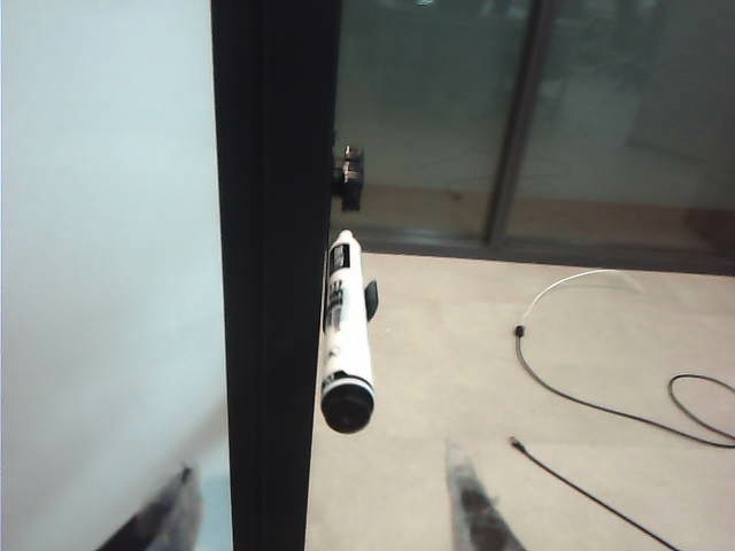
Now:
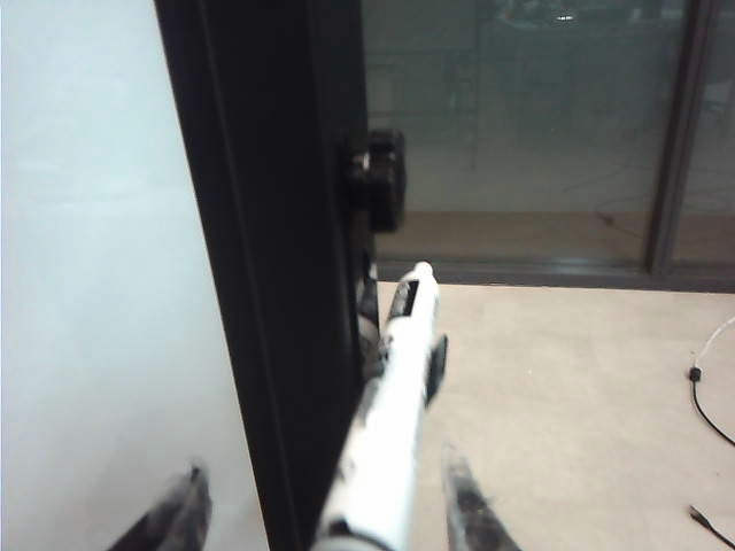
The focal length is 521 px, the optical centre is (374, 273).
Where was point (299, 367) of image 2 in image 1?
[289, 296]
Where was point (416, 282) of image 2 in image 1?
[347, 245]
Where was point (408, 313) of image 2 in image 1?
[347, 265]
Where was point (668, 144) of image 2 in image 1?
[509, 132]
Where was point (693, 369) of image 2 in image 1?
[518, 326]
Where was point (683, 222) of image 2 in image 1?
[517, 201]
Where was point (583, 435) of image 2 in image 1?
[430, 383]
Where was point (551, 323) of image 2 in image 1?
[407, 287]
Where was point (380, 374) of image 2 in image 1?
[340, 302]
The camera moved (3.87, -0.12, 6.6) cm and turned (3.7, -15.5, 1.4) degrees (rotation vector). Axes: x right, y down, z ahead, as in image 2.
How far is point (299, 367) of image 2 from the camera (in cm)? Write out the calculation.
Same point in image 1: (289, 296)
Lens distortion: small
With the camera's turn undone = (289, 296) rotated by (-3.7, 15.5, -1.4) degrees = (432, 330)
Shift in x = 432 - 299 = 133 px
Pixels from centre = 432 - 374 = 58 px
Depth = (focal length × move right - pixels from centre × move ahead) / shift = (521 × 3.87 - 58 × 6.6) / 133 = (2016.27 - 382.8) / 133 = 1633.47 / 133 = 12.3 cm
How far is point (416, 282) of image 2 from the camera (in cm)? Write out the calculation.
Same point in image 1: (347, 245)
Lens distortion: small
With the camera's turn undone = (347, 245) rotated by (-3.7, 15.5, -1.4) degrees = (490, 278)
Shift in x = 490 - 416 = 74 px
Pixels from centre = 490 - 374 = 116 px
Depth = (focal length × move right - pixels from centre × move ahead) / shift = (521 × 3.87 - 116 × 6.6) / 74 = (2016.27 - 765.6) / 74 = 1250.67 / 74 = 16.9 cm
